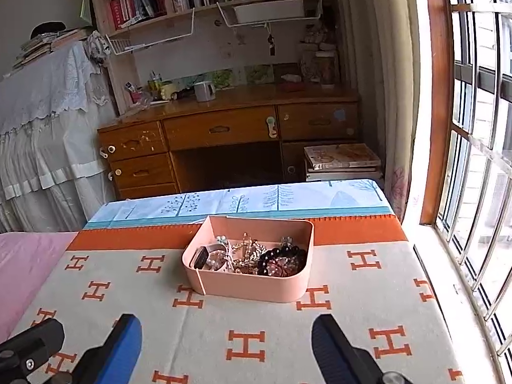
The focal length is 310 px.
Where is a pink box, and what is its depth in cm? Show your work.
Location: (268, 230)
Edge pixels: (182, 256), (311, 262)
Apparent size = √((311 - 182)² + (262 - 256)²) = 129 px
Real size ≈ 18.6 cm
Distance from the camera = focal length · real size / apparent size = 310 · 18.6 / 129 = 44.7 cm
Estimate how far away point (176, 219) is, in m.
0.618
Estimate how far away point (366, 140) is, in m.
1.093
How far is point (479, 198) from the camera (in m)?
0.634
